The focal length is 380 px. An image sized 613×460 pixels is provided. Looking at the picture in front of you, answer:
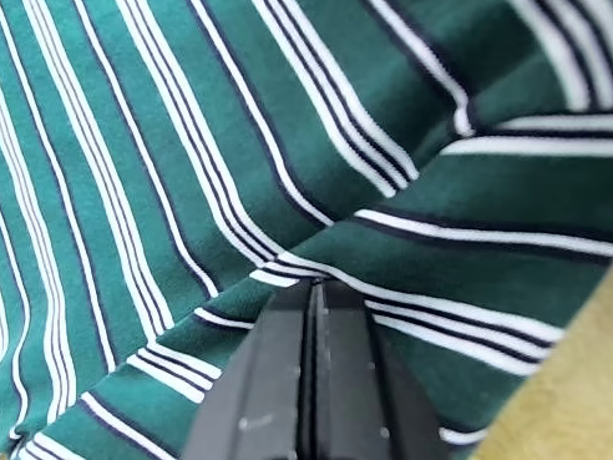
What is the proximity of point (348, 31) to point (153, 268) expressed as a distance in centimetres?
9.3

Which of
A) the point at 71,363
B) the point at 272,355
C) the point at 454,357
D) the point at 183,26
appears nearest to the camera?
the point at 272,355

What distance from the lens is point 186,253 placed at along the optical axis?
12.0 cm

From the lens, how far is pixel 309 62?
10.2 cm

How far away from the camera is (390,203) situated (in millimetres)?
92

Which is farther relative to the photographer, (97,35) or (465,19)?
(97,35)

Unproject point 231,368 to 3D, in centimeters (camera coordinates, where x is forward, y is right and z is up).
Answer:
(6.6, -1.3, -2.5)

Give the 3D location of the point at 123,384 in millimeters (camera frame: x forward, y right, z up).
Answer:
(113, -55, -47)

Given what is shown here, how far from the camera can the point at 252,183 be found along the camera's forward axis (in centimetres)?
10.9

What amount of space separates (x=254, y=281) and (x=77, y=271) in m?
0.082

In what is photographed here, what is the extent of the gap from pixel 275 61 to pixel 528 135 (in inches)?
2.60

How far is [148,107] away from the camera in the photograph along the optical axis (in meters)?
0.126

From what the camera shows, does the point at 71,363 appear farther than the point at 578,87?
Yes

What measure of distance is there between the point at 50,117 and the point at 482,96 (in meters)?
0.149

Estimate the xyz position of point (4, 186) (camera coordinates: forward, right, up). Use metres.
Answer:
(0.162, -0.128, 0.018)

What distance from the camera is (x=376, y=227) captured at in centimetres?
9.0

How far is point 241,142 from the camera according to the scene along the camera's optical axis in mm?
111

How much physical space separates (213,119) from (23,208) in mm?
101

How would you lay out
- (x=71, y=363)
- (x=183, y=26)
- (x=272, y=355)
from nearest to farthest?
(x=272, y=355) < (x=183, y=26) < (x=71, y=363)

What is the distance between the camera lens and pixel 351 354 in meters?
0.066

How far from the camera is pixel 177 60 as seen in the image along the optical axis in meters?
0.120

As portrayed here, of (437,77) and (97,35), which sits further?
(97,35)
